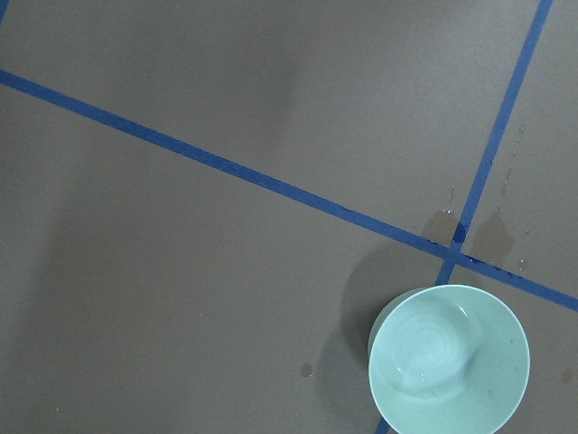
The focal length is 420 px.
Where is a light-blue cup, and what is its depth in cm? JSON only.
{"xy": [450, 352], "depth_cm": 33.9}
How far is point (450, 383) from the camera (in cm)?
33.8
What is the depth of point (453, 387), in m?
0.336
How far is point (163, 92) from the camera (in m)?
0.325
